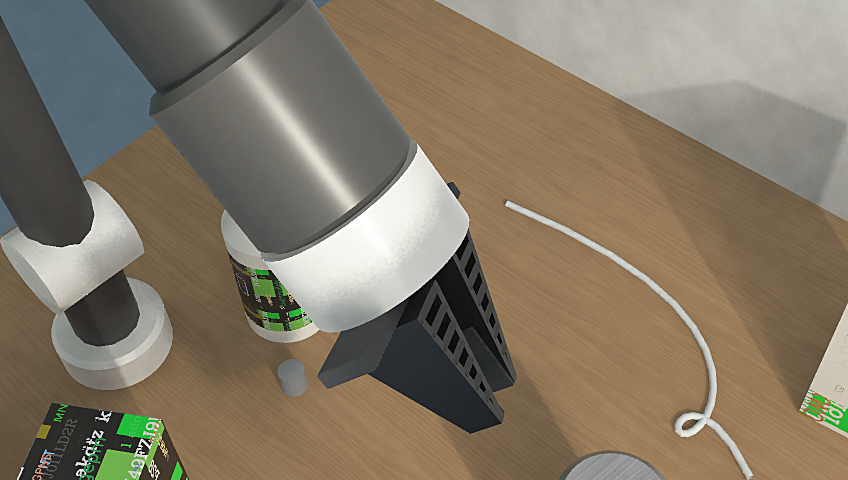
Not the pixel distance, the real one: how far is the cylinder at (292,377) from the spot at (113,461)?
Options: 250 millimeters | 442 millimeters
250 millimeters
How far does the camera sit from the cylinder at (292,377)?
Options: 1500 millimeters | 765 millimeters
765 millimeters
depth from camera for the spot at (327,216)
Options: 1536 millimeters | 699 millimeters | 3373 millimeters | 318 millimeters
318 millimeters
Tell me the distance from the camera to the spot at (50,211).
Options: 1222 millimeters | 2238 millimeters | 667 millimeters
667 millimeters
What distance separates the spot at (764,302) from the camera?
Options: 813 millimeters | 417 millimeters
813 millimeters
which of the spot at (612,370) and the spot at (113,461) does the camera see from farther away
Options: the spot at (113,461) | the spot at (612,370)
the spot at (612,370)
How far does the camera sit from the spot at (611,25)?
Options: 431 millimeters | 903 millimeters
903 millimeters
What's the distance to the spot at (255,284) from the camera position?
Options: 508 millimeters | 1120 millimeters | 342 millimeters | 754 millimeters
754 millimeters
